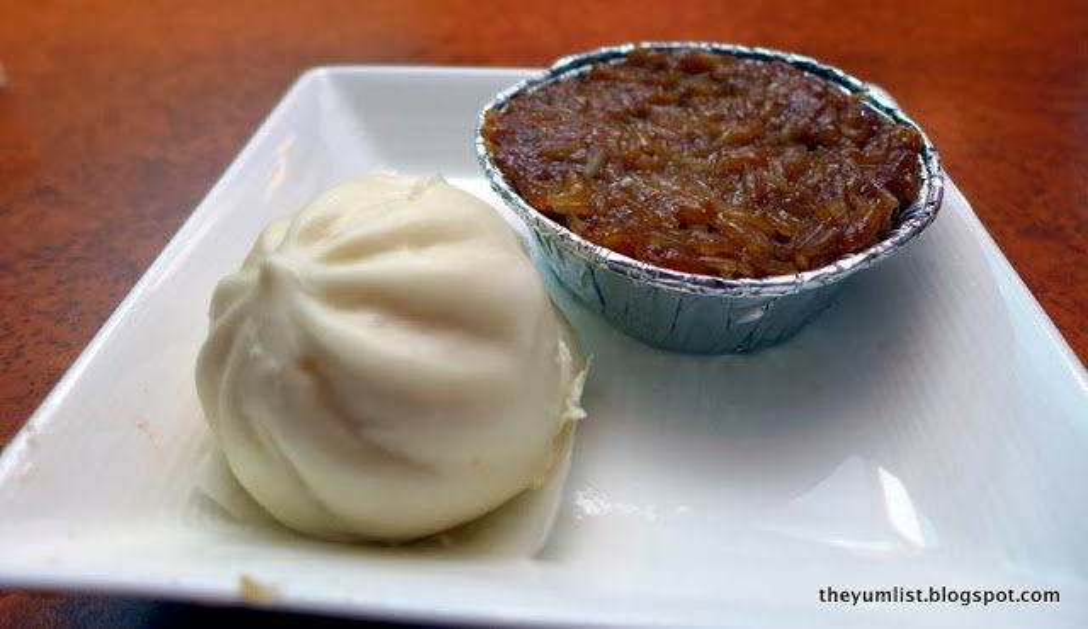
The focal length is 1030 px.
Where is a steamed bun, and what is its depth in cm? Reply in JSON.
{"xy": [388, 364], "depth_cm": 14.5}
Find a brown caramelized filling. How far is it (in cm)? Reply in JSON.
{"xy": [708, 162], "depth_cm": 19.4}
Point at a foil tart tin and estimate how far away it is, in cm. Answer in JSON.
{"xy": [704, 294], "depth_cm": 17.4}
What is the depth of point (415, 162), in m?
0.247
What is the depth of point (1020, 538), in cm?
15.6
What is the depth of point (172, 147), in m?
0.257
